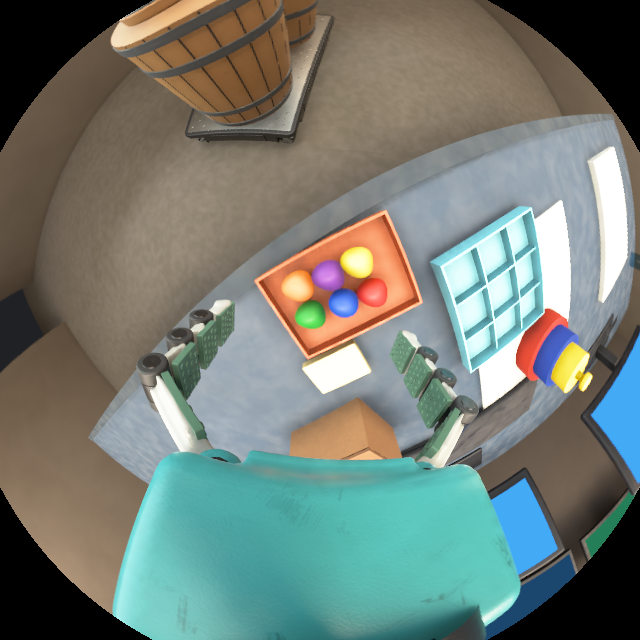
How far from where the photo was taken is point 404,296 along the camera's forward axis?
0.241 meters

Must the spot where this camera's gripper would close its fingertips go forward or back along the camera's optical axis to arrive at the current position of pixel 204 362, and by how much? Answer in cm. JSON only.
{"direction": "back", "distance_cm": 4.8}

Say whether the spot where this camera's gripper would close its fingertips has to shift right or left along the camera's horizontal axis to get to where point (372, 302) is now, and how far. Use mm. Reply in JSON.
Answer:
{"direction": "right", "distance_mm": 54}

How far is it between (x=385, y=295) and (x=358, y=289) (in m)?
0.028

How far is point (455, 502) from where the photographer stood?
0.030 metres

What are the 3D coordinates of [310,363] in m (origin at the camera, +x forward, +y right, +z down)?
(0.267, -0.012, 0.054)

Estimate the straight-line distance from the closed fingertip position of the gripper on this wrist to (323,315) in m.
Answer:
0.077

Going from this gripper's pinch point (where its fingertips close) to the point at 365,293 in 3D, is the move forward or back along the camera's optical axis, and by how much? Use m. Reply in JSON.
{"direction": "forward", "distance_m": 0.062}

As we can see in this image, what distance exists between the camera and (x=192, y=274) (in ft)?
3.128

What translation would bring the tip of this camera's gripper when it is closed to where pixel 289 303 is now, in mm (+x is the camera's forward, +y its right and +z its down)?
(92, -32, -26)

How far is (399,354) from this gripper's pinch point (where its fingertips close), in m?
0.060

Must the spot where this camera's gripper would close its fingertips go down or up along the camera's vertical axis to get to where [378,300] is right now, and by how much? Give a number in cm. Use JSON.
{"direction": "up", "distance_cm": 2.7}

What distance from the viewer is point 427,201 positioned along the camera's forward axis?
19.6 cm

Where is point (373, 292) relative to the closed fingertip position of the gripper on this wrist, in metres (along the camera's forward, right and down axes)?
(0.058, 0.054, -0.034)

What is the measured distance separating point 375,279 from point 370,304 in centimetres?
2.6

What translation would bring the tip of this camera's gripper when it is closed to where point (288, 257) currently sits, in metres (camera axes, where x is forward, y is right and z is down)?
(0.069, -0.031, -0.072)

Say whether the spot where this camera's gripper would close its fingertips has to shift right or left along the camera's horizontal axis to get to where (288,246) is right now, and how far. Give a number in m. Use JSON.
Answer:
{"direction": "left", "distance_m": 0.030}

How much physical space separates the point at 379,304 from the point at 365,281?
2.8cm

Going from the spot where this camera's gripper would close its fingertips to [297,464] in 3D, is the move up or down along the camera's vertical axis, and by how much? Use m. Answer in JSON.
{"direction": "down", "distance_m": 0.026}

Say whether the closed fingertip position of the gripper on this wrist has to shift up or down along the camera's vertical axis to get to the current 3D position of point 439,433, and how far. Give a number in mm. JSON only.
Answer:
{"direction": "down", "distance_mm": 37}
